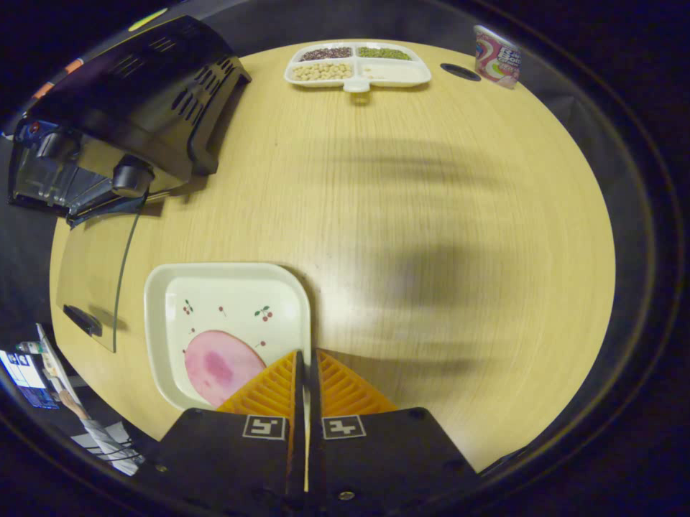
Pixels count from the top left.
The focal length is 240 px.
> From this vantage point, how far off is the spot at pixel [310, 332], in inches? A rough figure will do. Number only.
5
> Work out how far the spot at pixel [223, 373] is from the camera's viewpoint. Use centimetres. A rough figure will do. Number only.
14
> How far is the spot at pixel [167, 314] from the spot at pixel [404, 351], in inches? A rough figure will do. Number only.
8
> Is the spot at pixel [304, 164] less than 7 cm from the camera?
No
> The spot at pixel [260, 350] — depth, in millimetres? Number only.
143
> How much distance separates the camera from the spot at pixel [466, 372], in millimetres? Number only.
125
